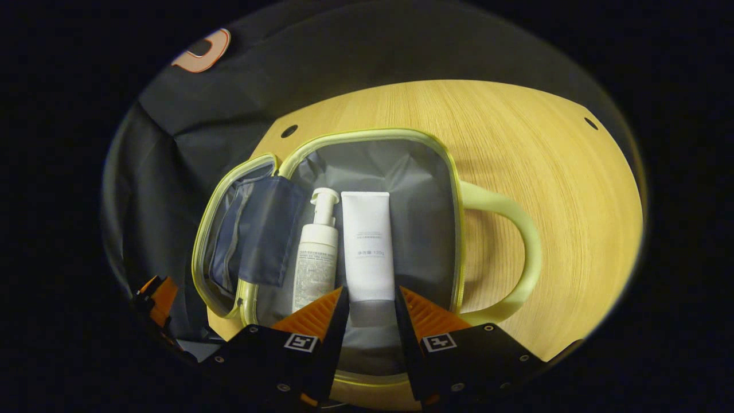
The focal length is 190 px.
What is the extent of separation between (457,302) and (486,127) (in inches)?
11.40

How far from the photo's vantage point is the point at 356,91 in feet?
1.280

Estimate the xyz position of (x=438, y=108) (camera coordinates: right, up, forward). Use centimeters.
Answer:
(13.0, 21.8, 27.3)

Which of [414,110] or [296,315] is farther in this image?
[414,110]

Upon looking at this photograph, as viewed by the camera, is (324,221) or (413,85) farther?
(413,85)

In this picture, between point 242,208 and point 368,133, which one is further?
point 242,208

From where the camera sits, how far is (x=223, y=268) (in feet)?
0.726

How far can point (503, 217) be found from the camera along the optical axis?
16.6cm

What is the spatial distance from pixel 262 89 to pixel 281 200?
418mm

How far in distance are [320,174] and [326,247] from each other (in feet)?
0.415

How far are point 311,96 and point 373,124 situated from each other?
0.835ft

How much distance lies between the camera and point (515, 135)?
20.0 cm

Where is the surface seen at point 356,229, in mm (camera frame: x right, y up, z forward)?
(-11, -18, 168)

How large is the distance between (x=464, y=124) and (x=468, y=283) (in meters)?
0.266

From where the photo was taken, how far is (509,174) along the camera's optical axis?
0.605ft

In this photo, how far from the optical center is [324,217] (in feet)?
0.637

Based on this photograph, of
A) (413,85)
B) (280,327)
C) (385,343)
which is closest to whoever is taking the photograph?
(280,327)

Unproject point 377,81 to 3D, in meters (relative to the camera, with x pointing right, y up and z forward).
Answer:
(0.022, 0.370, 0.350)

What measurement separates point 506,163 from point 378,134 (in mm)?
178

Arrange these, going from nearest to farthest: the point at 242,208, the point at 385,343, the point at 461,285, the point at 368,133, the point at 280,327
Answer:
the point at 280,327 → the point at 461,285 → the point at 385,343 → the point at 368,133 → the point at 242,208

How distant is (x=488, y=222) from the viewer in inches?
6.70

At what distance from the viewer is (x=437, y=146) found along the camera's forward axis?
0.160 meters

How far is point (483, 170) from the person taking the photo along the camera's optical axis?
0.656 ft
